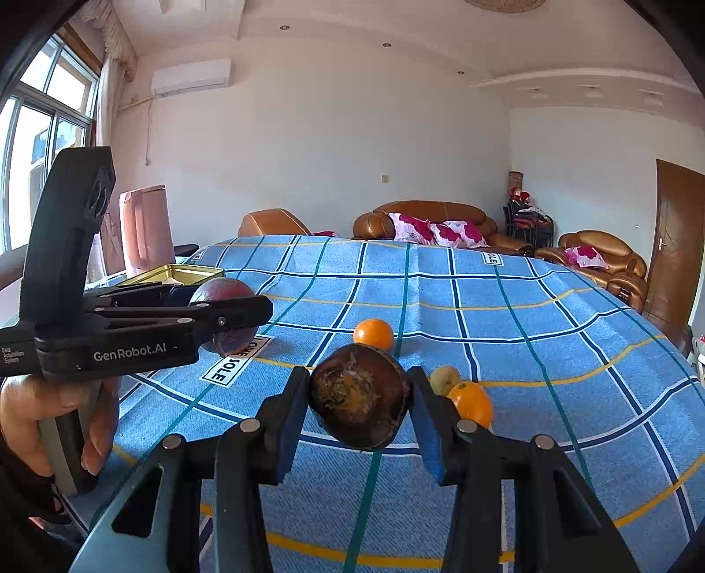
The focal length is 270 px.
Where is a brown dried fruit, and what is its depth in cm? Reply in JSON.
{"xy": [359, 403], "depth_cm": 9.5}
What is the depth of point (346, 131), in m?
2.451
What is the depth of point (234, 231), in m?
2.378
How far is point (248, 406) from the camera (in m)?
0.196
